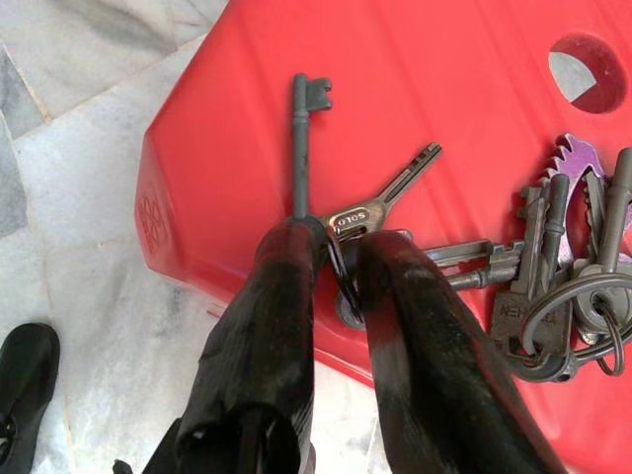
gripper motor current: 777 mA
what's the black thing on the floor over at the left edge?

a black shoe

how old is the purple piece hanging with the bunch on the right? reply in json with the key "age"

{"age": "can't tell from the photo"}

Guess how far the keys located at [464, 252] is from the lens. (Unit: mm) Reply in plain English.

The keys located at [464, 252] appears at a camera distance of 126mm.

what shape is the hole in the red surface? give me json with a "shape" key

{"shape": "round"}

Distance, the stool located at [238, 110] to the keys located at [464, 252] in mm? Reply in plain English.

The distance of the stool located at [238, 110] from the keys located at [464, 252] is about 85mm.

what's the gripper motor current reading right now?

the gripper motor current is 777 mA.

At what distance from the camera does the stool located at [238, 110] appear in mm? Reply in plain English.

In camera coordinates, the stool located at [238, 110] has a depth of 129mm.

